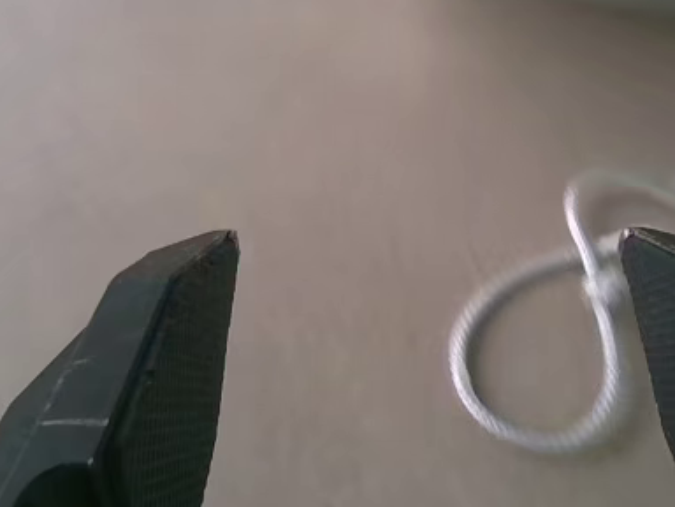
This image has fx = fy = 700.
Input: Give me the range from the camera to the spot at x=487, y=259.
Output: 5.4 in.
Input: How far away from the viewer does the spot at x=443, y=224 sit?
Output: 5.5 in.
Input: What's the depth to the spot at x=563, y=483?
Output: 4.6 in.
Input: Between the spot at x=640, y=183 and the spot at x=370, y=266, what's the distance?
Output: 2.5 in.
